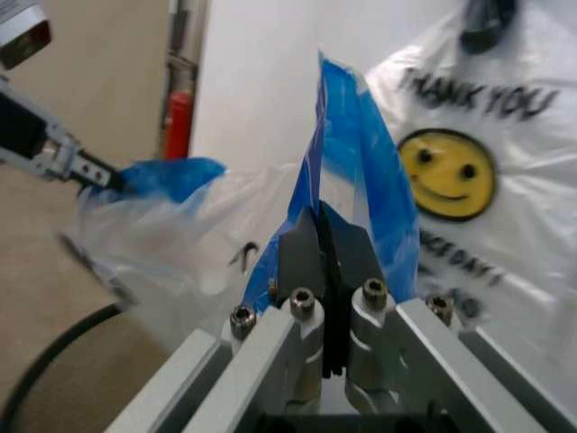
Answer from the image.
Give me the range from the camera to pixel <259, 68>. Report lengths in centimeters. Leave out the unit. 72.9
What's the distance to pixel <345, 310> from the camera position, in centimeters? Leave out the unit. 9.3
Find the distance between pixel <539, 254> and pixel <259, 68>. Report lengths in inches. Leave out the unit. 24.3
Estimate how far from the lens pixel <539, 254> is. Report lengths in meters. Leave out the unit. 0.335
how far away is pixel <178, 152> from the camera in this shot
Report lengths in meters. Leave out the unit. 0.994
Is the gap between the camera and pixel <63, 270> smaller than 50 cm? No
